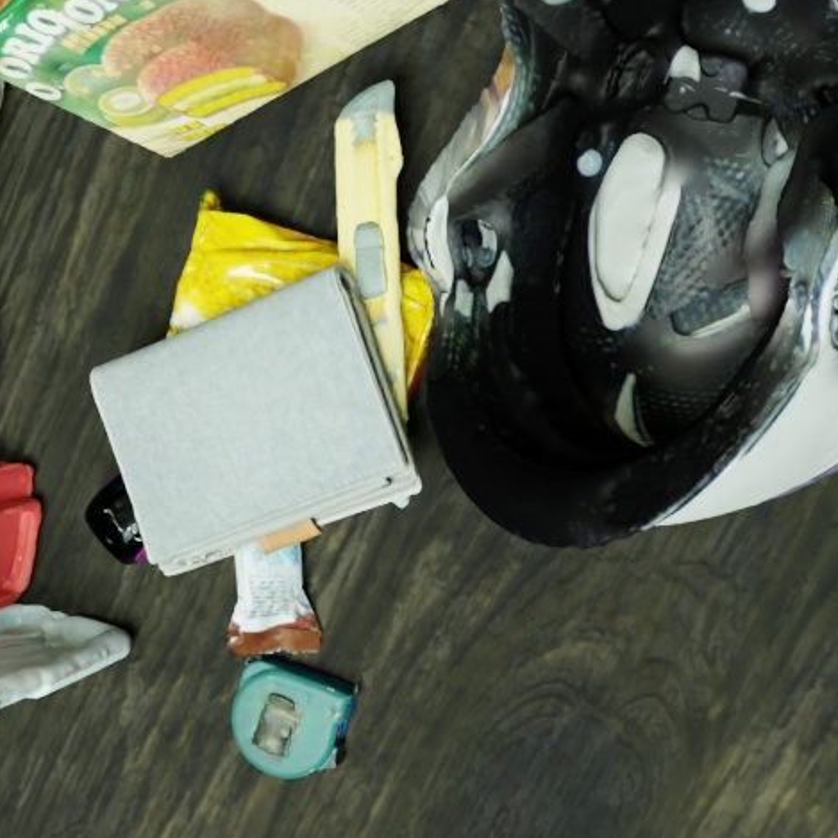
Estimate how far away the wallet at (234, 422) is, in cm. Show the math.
Edge pixels: (115, 465), (388, 376)
Physical size across the line of sight ~ 12.5 cm
Size in pixels = sqrt((388 - 115)**2 + (465 - 376)**2) = 287 px
Focal length ~ 1640 px
Depth = focal length * physical size / size in pixels = 1640 * 12.5 / 287 = 71.4 cm
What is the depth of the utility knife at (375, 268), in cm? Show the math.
Edge pixels: (385, 79), (393, 405)
Physical size across the line of sight ~ 14.0 cm
Size in pixels = sqrt((393 - 385)**2 + (405 - 79)**2) = 326 px
Depth = focal length * physical size / size in pixels = 1640 * 14.0 / 326 = 70.4 cm
